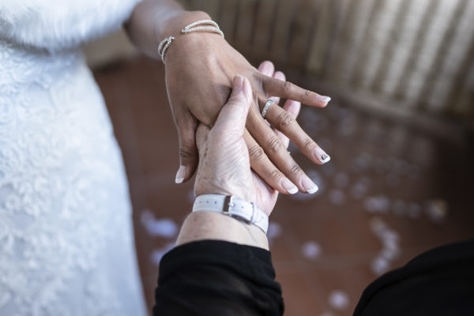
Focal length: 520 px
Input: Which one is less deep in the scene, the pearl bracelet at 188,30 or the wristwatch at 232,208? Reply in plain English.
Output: From the camera's viewpoint, the closer of the pearl bracelet at 188,30 and the wristwatch at 232,208 is the wristwatch.
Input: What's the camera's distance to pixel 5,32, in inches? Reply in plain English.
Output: Pixel 5,32 appears at a camera distance of 16.1 in.
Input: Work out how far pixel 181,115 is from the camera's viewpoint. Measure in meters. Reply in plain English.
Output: Seen from the camera, pixel 181,115 lies at a depth of 0.485 m.
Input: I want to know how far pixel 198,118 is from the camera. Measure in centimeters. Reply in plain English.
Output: Pixel 198,118 has a depth from the camera of 47.7 cm.
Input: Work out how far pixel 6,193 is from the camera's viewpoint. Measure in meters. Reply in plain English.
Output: Pixel 6,193 sits 0.454 m from the camera.
